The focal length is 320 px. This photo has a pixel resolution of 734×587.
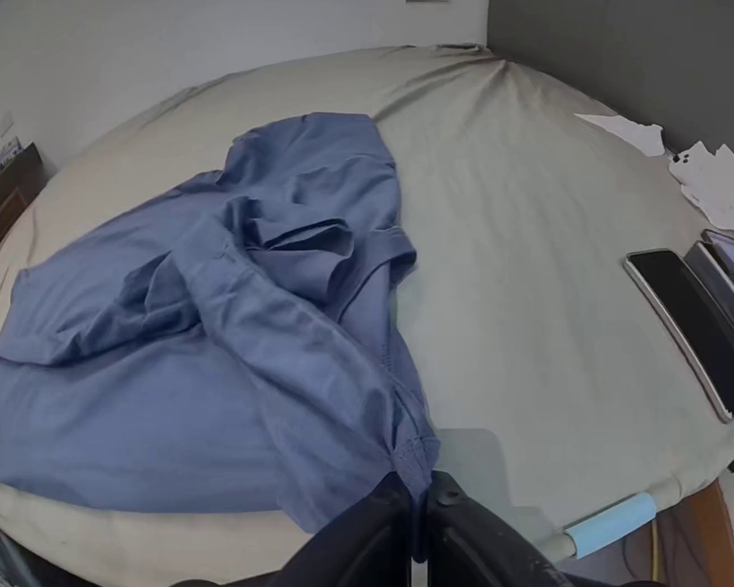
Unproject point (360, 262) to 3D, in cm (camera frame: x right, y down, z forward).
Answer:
(-0.4, -2.0, 20.8)

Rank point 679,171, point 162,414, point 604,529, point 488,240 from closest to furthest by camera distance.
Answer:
point 604,529, point 162,414, point 488,240, point 679,171

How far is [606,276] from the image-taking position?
193 mm

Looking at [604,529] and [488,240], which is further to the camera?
[488,240]

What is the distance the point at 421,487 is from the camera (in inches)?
3.38

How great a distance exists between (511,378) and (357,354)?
8.7 cm

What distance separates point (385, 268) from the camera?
201 mm

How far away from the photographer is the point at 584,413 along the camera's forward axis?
134mm

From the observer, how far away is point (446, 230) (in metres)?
0.24

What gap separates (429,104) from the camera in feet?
1.49

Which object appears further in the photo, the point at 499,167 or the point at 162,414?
the point at 499,167

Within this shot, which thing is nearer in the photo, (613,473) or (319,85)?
(613,473)

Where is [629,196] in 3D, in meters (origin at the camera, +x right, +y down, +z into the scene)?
(0.284, -0.123, 0.262)

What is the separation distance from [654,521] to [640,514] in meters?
0.02

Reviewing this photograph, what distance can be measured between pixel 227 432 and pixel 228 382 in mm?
30

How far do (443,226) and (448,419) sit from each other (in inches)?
6.01

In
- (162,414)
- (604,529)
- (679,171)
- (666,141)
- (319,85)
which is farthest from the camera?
(319,85)

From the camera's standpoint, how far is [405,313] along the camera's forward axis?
0.635 feet

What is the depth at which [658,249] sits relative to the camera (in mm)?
201

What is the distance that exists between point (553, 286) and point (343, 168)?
0.21m

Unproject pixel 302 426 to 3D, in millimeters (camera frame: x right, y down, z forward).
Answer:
(-32, 61, 139)

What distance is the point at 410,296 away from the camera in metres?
0.20

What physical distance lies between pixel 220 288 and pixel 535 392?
189 mm
